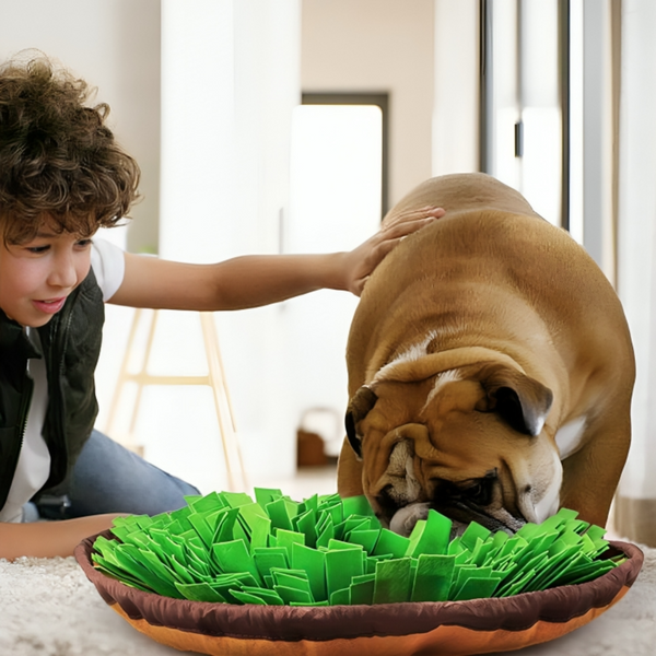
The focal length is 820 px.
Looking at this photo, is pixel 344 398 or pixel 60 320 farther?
pixel 344 398

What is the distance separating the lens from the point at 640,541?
167cm

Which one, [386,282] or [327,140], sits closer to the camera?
[386,282]

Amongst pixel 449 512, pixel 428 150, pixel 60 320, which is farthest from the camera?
pixel 428 150

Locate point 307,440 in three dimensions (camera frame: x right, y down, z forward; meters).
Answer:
(-0.09, 0.52, 3.77)

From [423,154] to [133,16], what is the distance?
1.60 meters

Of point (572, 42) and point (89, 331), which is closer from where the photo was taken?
point (89, 331)

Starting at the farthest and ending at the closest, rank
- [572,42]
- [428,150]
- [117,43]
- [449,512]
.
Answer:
[428,150] > [117,43] > [572,42] > [449,512]

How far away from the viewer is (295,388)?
12.5ft

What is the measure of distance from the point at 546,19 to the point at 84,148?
6.51 ft

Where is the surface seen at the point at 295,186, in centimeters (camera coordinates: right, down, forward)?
(-17, -74, 426)

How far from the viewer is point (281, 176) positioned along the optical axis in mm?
3594

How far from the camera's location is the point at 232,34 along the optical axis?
3.43 meters

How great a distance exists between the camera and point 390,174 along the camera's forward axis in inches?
168

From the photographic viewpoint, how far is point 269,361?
357 centimetres

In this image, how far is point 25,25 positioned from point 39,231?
9.83ft

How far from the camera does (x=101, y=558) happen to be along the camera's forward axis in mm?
652

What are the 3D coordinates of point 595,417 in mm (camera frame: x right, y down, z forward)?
(351, 117, 1072)

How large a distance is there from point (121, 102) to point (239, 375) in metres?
1.29

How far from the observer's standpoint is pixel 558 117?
7.93 feet

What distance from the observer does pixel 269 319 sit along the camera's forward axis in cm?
355

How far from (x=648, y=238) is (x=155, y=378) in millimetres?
1705

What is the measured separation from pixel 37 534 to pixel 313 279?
0.58m
